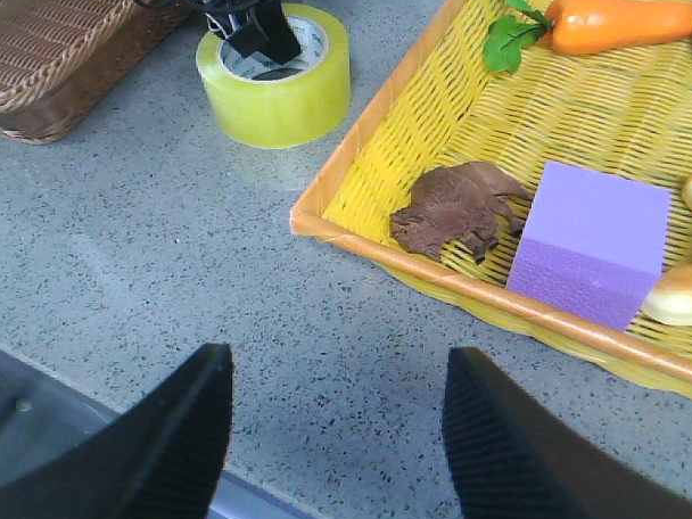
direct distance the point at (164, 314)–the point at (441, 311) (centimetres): 16
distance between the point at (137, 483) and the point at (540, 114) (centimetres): 40
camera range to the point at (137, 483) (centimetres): 7
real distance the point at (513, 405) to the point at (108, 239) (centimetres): 34
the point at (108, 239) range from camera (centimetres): 37
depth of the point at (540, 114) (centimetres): 40
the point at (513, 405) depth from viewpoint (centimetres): 9
